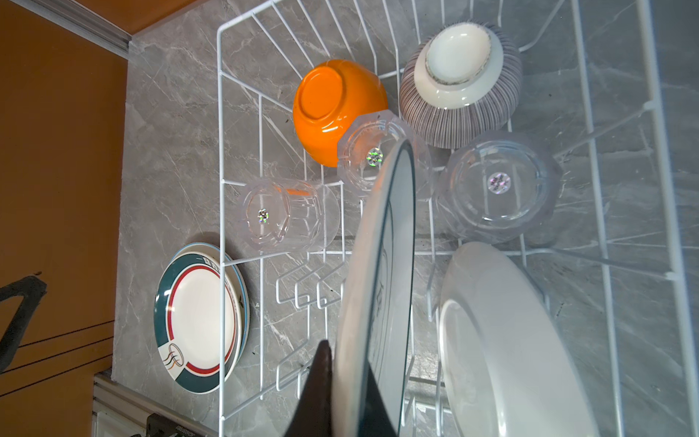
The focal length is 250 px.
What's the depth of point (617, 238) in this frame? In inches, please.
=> 9.0 in.
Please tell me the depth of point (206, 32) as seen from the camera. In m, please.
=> I'd say 0.443 m.
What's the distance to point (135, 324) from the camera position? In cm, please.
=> Roughly 49.7 cm.
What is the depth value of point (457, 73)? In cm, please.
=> Estimated at 20.2 cm.
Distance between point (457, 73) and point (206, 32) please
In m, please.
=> They're about 0.477 m apart.
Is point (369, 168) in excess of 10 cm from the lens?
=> Yes
